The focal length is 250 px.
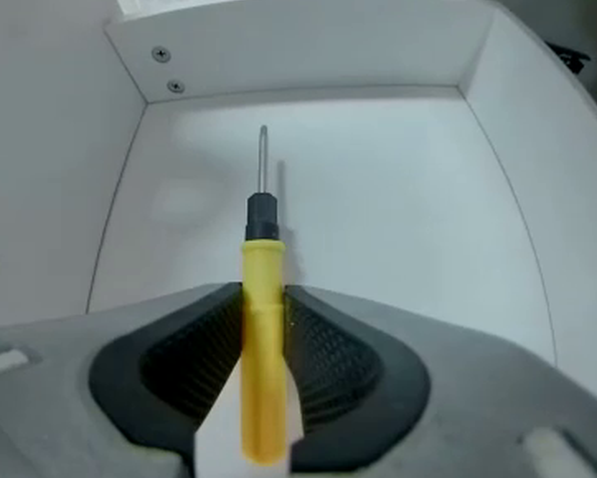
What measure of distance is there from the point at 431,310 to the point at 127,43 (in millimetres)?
267

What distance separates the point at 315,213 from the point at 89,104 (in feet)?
0.532

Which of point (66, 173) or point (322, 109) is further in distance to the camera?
point (322, 109)

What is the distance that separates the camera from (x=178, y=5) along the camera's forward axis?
101 millimetres

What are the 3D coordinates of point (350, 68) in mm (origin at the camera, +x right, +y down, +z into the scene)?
(43, -125, 158)

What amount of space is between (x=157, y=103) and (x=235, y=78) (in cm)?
7.6

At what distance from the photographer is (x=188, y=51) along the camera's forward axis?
0.132 metres

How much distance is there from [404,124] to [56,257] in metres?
0.248

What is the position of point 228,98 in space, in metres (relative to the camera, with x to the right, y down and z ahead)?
(-0.056, -0.112, 0.173)

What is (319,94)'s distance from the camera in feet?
0.571

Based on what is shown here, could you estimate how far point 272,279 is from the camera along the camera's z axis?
11.8cm

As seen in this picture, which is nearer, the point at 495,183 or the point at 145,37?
the point at 145,37

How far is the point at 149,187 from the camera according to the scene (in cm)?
15.6

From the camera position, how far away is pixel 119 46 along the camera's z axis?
115 mm

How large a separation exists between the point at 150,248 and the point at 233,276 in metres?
0.058

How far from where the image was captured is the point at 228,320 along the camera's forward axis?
10.7 cm

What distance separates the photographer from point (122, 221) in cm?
15.0

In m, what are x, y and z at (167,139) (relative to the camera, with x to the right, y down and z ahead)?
(-0.101, -0.073, 0.165)

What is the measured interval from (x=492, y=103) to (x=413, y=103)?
6.5 cm

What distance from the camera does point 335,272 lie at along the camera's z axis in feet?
0.486
